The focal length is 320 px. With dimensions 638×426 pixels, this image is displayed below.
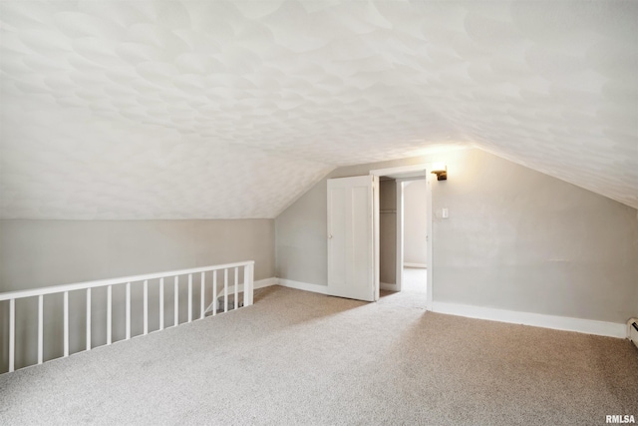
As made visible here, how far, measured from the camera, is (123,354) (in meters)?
2.79

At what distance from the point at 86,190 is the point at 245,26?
2785 mm

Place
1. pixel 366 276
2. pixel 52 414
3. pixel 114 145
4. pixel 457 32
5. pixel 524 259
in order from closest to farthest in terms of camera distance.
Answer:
pixel 457 32 < pixel 52 414 < pixel 114 145 < pixel 524 259 < pixel 366 276

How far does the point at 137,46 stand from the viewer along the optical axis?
5.52 feet

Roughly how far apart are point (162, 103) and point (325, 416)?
2.44 m

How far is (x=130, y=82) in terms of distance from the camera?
2.08 m

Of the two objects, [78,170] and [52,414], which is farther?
[78,170]

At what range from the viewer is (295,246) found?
5691 millimetres

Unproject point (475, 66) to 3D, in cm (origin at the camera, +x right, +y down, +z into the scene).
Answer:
(75, -71, 154)

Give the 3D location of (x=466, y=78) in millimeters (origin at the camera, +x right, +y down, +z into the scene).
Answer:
(785, -719, 1698)

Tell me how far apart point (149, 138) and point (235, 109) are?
106 cm

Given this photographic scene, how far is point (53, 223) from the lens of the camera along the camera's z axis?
3508 millimetres

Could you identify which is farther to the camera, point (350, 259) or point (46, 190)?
point (350, 259)

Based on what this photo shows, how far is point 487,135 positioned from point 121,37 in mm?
2728

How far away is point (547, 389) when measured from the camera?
221 centimetres

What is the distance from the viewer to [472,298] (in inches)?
154

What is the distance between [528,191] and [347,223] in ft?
7.78

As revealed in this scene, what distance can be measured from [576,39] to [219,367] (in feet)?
9.49

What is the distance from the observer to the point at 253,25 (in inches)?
59.4

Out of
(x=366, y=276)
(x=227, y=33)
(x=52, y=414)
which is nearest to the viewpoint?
(x=227, y=33)

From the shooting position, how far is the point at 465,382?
2.31 metres

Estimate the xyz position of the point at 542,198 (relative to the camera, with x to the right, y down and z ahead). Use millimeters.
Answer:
(2482, -166, 3527)

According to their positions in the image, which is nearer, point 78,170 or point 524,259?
point 78,170
